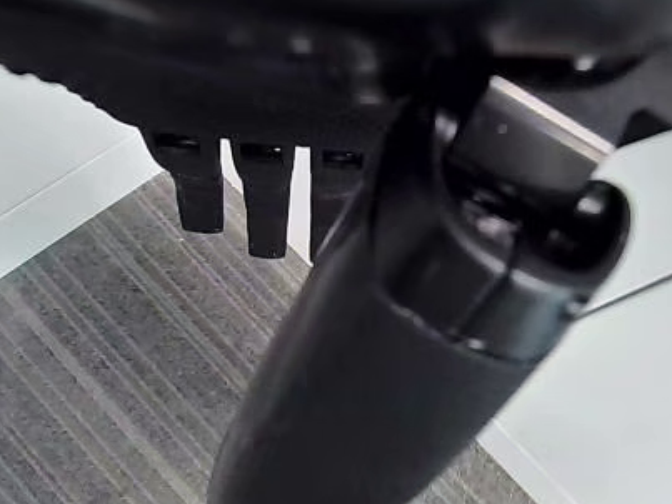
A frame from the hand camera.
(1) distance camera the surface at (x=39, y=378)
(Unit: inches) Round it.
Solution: From where the picture was taken, the surface at (x=39, y=378) is about 25 inches away.
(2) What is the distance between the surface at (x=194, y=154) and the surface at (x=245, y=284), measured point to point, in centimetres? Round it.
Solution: The segment joining the surface at (x=194, y=154) and the surface at (x=245, y=284) has a length of 60 centimetres.
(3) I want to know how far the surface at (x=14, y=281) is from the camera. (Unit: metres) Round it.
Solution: The estimated depth of the surface at (x=14, y=281) from the camera is 0.66 metres.
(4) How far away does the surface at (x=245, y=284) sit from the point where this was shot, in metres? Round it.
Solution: Seen from the camera, the surface at (x=245, y=284) lies at a depth of 0.69 metres.
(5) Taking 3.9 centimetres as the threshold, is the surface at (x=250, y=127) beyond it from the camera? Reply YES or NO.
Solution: YES
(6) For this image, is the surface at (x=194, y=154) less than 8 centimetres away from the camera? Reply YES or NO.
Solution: NO
